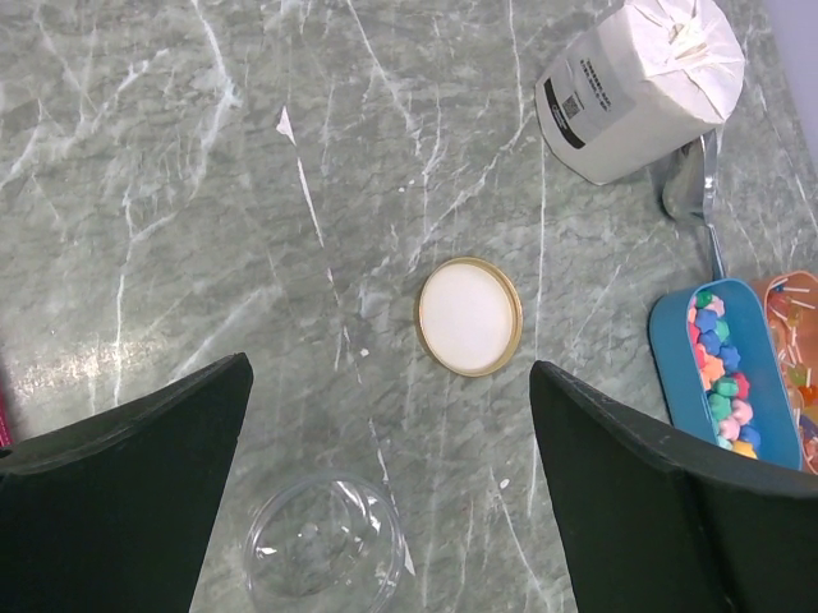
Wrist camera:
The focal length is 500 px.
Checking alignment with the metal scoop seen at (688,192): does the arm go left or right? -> right
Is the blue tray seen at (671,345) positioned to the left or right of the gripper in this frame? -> right
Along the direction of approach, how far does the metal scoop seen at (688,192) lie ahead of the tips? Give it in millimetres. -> 277
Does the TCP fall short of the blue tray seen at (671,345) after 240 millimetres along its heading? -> No
